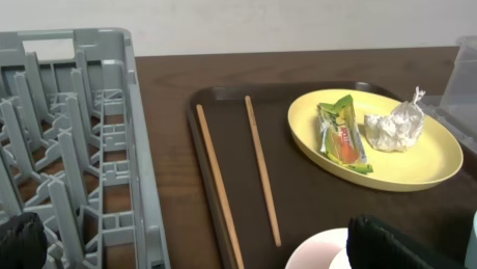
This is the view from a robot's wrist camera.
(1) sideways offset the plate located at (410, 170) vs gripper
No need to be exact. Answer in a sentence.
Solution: That's 23 centimetres right.
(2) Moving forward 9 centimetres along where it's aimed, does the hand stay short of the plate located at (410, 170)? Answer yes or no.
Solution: yes
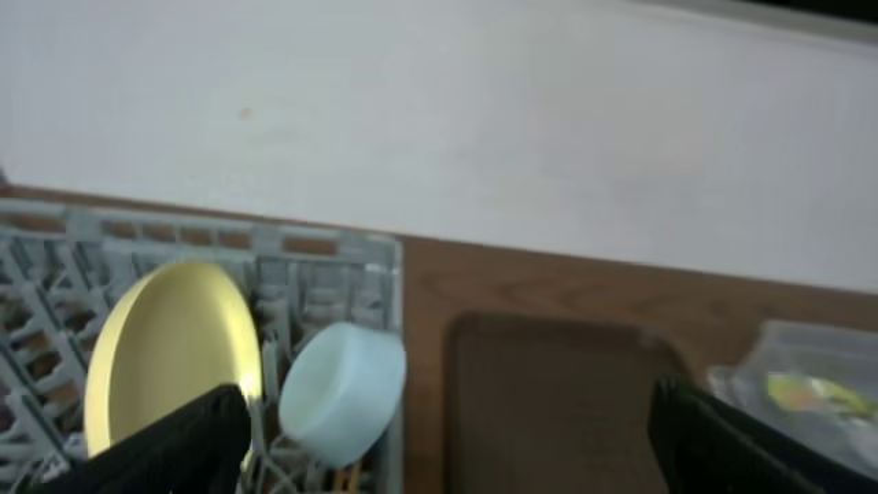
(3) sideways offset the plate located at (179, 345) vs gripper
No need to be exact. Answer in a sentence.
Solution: That's 20 centimetres left.
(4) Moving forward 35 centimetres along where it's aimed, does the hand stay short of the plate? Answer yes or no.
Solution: no
